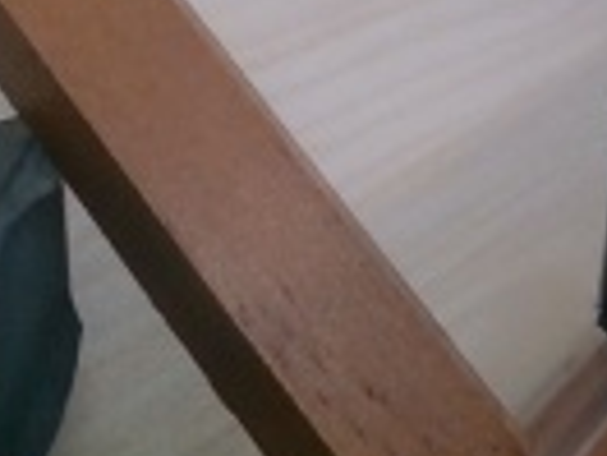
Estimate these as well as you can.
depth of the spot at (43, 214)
approximately 8.5 centimeters
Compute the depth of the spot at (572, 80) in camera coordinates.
approximately 20.9 centimeters
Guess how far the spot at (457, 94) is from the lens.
approximately 18.8 centimeters
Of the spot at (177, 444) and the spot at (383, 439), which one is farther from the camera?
the spot at (177, 444)
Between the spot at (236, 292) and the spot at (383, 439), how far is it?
approximately 1.7 centimeters
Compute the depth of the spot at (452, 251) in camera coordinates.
approximately 16.7 centimeters
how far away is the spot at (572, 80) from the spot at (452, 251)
approximately 6.2 centimeters
